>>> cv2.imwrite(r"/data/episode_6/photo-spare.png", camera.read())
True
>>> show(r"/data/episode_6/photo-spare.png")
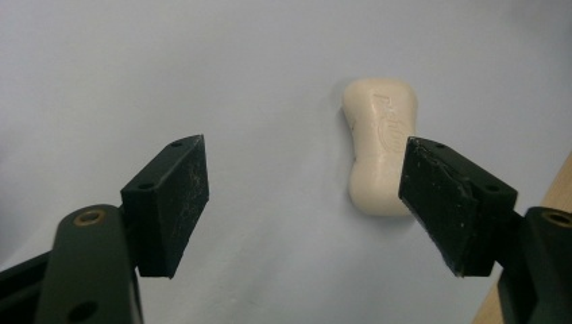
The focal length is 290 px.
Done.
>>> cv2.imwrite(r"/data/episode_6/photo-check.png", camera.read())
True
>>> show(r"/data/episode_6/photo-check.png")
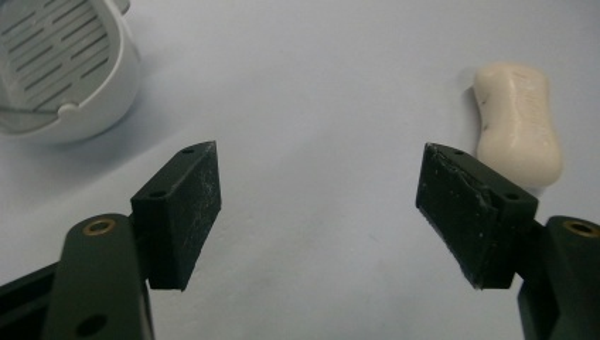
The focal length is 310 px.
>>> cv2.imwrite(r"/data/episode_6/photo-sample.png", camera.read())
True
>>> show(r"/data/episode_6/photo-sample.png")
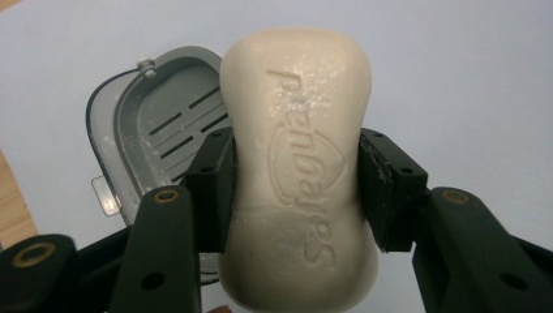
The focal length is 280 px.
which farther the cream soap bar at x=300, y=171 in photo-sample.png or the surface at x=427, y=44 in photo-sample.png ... surface at x=427, y=44 in photo-sample.png
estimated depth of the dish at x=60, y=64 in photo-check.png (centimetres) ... 17.8
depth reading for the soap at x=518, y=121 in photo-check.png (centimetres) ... 19.2
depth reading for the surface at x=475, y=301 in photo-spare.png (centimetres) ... 18.3
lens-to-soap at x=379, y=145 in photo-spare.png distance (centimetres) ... 17.6
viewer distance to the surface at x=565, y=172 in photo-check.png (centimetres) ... 21.9
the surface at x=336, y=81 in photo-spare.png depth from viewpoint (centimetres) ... 22.3
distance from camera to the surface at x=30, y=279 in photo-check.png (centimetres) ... 6.3
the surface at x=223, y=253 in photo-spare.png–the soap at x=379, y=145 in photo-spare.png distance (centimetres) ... 11.6
